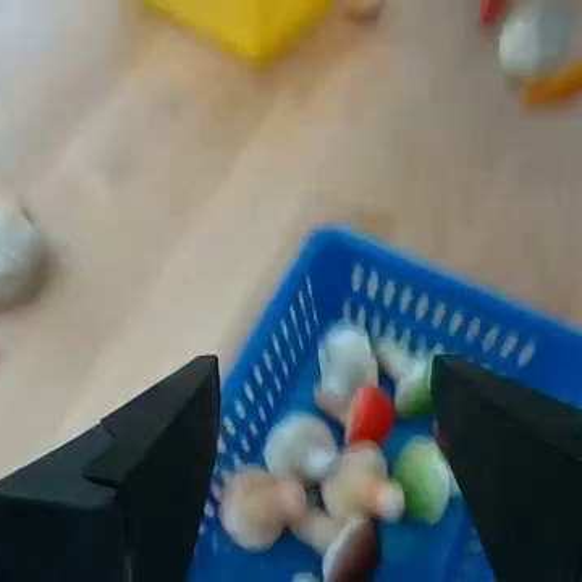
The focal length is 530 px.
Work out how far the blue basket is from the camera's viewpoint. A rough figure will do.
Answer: 213 mm
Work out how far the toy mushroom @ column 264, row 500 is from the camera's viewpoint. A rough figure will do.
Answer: 190 mm
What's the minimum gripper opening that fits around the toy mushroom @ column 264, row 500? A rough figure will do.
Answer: 28 mm
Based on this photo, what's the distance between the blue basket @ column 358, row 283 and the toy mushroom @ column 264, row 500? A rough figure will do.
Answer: 91 mm
